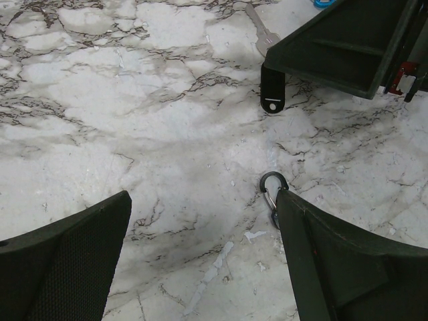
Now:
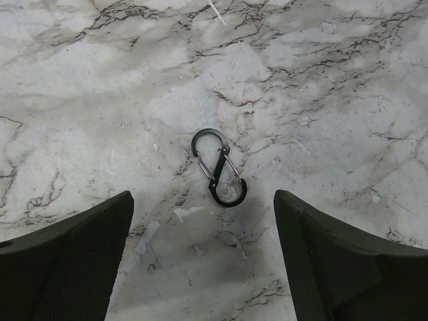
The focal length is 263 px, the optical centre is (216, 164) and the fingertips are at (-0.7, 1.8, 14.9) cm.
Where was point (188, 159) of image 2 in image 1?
[256, 193]
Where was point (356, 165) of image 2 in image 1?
[378, 204]
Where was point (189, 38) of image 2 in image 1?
[259, 102]
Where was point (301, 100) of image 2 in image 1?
[338, 153]
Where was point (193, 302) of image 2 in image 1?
[256, 308]
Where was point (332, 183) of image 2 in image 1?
[360, 217]
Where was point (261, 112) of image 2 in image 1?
[310, 160]
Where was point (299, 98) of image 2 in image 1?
[336, 151]
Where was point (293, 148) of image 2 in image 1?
[332, 189]
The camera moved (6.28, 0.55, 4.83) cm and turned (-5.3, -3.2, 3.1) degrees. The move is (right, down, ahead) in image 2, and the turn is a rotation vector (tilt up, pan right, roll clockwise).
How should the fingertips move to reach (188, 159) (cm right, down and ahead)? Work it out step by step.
In image 1: (256, 193)
Lens distortion: small
Without the rotation = (256, 193) rotated by (5.3, 3.2, -3.1) degrees = (272, 166)
Shift in x = 272 - 188 = 84 px
Pixels from centre = 272 - 216 = 56 px
Depth = (focal length * move right - pixels from centre * move ahead) / shift = (263 * 6.28 - 56 * 4.83) / 84 = (1651.64 - 270.48) / 84 = 1381.16 / 84 = 16.4 cm
Right of the camera = (x - centre x) * depth / focal length = (188 - 216) * 16.4 / 263 = -1.7 cm
Down from the camera = (y - centre y) * depth / focal length = (159 - 164) * 16.4 / 263 = -0.3 cm
Offset = (right, down, depth) - fingertips = (-1.7, -0.3, 16.4) - (-0.7, 1.8, 14.9) = (-1.0, -2.1, 1.5) cm
Would closing now pinch that exact spot? no
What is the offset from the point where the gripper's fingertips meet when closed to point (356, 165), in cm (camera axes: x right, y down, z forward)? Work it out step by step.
In image 1: (378, 204)
Lens distortion: small
Without the rotation = (378, 204) rotated by (5.3, 3.2, -3.1) degrees = (399, 171)
Shift in x = 399 - 356 = 43 px
Pixels from centre = 399 - 216 = 183 px
Depth = (focal length * move right - pixels from centre * move ahead) / shift = (263 * 6.28 - 183 * 4.83) / 43 = (1651.64 - 883.89) / 43 = 767.75 / 43 = 17.9 cm
Right of the camera = (x - centre x) * depth / focal length = (356 - 216) * 17.9 / 263 = 9.5 cm
Down from the camera = (y - centre y) * depth / focal length = (165 - 164) * 17.9 / 263 = 0.1 cm
Offset = (right, down, depth) - fingertips = (9.5, 0.1, 17.9) - (-0.7, 1.8, 14.9) = (10.2, -1.7, 3.0) cm
Would closing now pinch that exact spot? no
